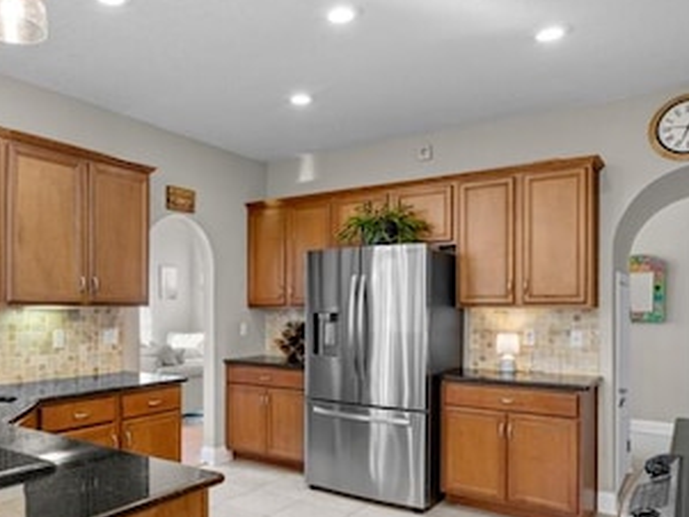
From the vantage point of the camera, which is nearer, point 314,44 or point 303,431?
point 314,44

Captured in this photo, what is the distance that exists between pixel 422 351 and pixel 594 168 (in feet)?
5.25

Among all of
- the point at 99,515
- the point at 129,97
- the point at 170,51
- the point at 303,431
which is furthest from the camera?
the point at 303,431

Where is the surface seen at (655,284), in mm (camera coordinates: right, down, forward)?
(3173, 317, 7132)

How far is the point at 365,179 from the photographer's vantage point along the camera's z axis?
17.7 feet

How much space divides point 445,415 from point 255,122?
2.56 m

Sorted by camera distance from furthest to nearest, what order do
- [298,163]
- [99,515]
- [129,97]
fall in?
[298,163], [129,97], [99,515]

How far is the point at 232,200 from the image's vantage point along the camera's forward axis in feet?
18.2

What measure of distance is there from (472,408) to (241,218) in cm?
265

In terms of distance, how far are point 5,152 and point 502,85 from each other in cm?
303

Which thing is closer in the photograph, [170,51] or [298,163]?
[170,51]

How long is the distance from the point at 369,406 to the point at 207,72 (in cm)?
247

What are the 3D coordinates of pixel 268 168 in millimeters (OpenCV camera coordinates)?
(-769, -856, 5965)

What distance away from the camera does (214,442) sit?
5.18 metres

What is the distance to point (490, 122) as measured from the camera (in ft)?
16.1

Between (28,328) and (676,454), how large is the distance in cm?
339

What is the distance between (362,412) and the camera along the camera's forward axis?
14.3ft

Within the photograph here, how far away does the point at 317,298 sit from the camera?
4660mm

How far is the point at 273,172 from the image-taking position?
5.93m

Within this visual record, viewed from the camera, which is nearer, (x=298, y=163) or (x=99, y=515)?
(x=99, y=515)

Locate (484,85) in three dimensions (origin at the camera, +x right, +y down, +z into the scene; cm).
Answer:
(83, -107, 418)

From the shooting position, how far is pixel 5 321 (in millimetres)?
3464

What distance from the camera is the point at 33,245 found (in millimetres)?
3336
